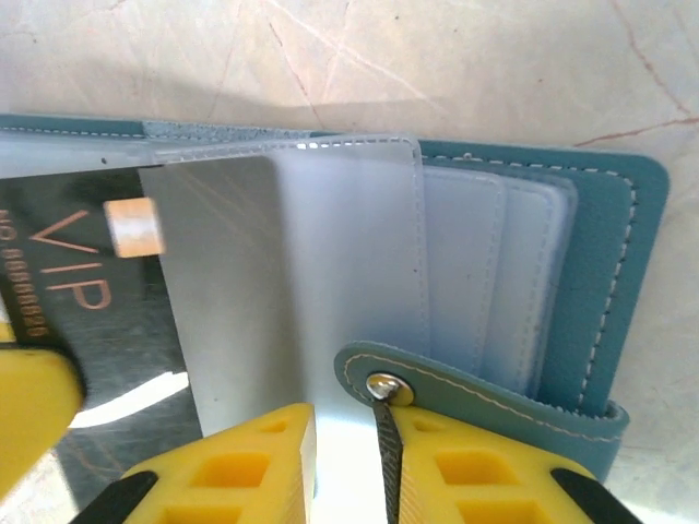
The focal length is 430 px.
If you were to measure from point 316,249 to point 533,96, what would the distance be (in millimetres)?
44

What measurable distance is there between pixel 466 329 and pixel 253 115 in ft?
0.193

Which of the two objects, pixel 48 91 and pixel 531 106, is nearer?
pixel 531 106

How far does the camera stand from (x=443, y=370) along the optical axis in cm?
7.4

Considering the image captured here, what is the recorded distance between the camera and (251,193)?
0.080 m

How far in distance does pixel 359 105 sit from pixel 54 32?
79 millimetres

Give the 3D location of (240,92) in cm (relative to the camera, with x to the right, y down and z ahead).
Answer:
(-2.1, -3.5, 8.7)

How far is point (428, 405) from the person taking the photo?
7.9 cm

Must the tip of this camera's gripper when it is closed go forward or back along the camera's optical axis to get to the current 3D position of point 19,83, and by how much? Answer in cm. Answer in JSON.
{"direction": "forward", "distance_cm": 1.8}

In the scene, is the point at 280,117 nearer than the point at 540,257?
No

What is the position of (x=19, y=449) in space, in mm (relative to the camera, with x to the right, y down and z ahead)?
(-58, 33, 76)

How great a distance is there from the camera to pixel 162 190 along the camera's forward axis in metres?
0.086

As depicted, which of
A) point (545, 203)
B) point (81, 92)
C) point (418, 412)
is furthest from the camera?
point (81, 92)

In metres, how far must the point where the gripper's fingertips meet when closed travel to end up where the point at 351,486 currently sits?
0.016

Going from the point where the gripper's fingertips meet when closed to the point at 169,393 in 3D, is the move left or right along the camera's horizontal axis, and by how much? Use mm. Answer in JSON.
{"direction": "left", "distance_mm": 42}

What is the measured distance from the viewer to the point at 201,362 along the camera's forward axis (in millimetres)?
96

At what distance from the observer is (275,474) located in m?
0.062

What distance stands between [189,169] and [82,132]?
38 mm

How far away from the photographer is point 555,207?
6.1cm

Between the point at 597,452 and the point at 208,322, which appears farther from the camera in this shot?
the point at 208,322

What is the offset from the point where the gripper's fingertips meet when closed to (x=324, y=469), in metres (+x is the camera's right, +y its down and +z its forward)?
(-0.006, 0.012, 0.005)

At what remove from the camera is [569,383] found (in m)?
0.070

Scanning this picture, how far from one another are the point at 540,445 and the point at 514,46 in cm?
6.4

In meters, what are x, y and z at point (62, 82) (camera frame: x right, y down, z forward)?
(-0.069, -0.045, 0.105)

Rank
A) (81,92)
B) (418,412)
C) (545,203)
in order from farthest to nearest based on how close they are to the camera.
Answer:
(81,92)
(418,412)
(545,203)

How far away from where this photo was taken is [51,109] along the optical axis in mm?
109
